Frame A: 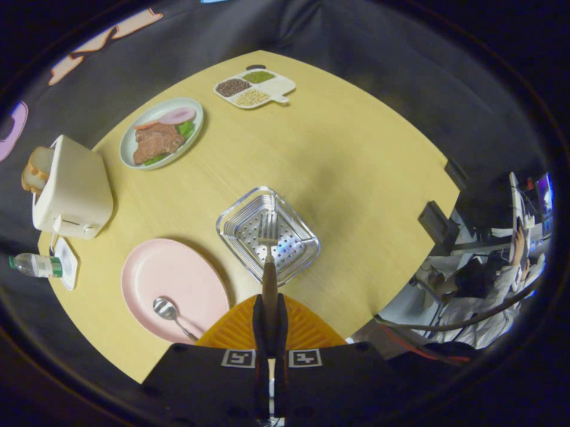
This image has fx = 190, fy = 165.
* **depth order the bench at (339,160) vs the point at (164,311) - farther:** the bench at (339,160)
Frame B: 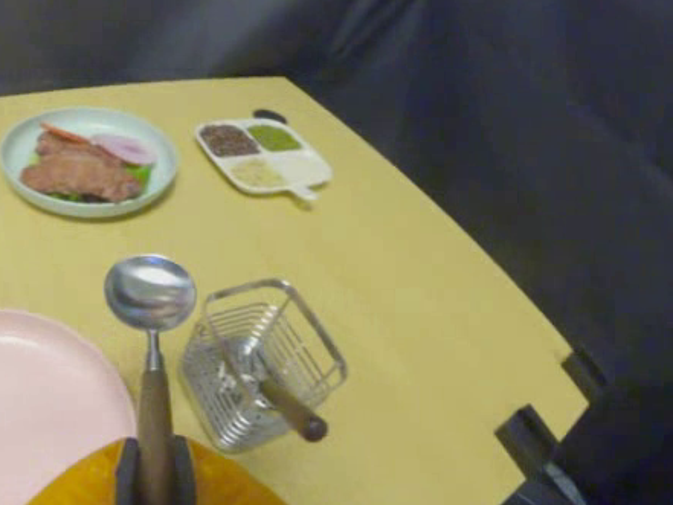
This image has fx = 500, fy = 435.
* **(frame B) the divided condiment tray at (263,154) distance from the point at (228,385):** 41.3 centimetres
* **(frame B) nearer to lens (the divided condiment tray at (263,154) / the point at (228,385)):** the point at (228,385)
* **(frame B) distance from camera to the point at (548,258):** 96.4 centimetres
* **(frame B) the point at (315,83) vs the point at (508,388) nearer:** the point at (508,388)
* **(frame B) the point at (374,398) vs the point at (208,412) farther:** the point at (374,398)
